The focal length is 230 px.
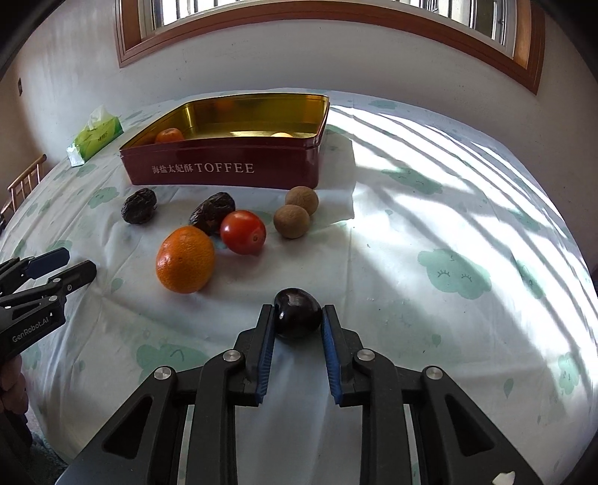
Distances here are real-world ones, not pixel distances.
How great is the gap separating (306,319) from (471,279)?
0.14 metres

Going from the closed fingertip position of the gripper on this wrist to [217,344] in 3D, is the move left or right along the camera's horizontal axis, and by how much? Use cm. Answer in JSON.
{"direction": "left", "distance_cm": 4.7}

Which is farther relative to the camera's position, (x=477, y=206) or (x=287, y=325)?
(x=477, y=206)

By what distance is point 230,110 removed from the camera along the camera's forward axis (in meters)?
0.31

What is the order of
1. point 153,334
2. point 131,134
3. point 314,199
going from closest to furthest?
point 153,334, point 314,199, point 131,134

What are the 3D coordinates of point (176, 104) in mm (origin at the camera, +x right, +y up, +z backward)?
(-331, 410, -470)

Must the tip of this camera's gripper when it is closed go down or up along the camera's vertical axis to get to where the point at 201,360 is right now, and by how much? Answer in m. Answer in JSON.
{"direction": "down", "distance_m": 0.025}

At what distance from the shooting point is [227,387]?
2.36 inches

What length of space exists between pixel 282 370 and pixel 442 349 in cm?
9.7

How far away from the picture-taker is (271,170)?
0.626 ft

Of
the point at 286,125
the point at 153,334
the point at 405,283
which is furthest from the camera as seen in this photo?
the point at 286,125

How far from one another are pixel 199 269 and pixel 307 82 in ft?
2.20

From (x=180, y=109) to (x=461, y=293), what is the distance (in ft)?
1.41

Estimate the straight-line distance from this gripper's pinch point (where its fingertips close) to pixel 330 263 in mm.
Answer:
43

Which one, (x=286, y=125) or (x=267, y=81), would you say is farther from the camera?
(x=267, y=81)

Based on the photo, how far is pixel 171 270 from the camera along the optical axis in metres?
0.12

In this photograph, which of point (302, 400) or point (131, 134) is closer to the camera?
point (302, 400)

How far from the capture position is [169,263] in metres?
0.12

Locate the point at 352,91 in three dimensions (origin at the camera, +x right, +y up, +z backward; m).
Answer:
(0.160, 0.470, -0.537)

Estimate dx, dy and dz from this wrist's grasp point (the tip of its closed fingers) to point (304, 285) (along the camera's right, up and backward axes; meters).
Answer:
(0.003, 0.017, -0.014)

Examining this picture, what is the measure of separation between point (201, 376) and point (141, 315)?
0.326 feet

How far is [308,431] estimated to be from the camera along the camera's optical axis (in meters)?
0.09

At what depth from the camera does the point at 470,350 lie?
0.359ft

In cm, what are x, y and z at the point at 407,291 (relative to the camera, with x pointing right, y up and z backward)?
(7.3, -2.6, -13.8)

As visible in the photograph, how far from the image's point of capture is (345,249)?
0.16 m

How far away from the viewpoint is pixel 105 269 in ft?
0.48

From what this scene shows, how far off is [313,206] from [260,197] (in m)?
0.05
